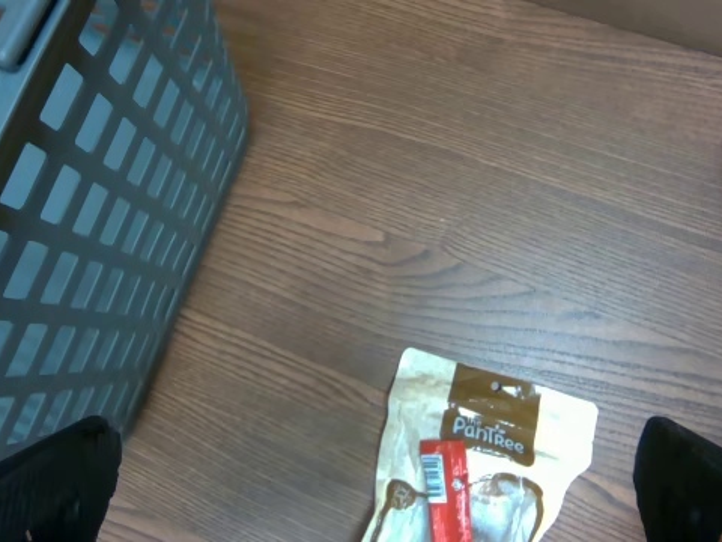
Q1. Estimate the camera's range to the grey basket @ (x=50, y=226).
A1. 8.4 in.

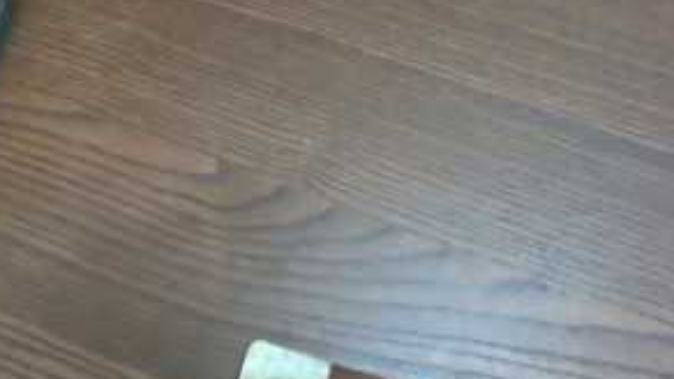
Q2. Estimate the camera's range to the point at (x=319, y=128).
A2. 16.7 in.

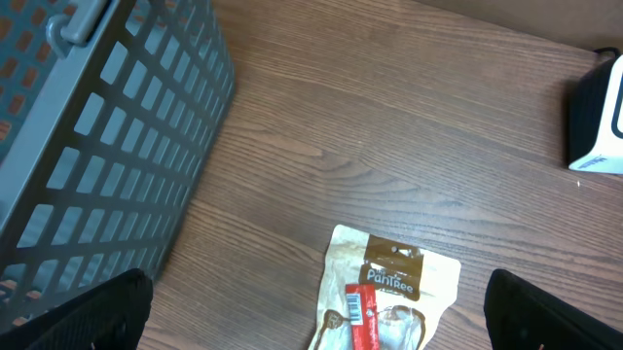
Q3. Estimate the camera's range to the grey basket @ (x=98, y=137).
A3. 7.9 in.

